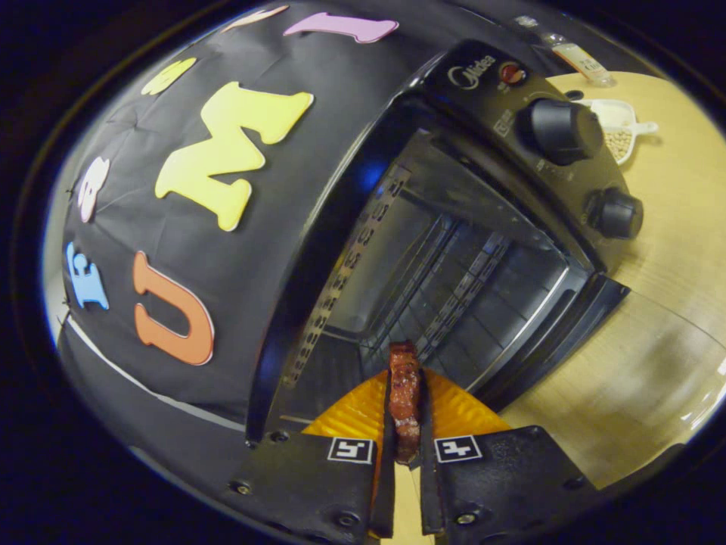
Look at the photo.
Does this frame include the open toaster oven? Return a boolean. true
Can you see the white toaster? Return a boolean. false
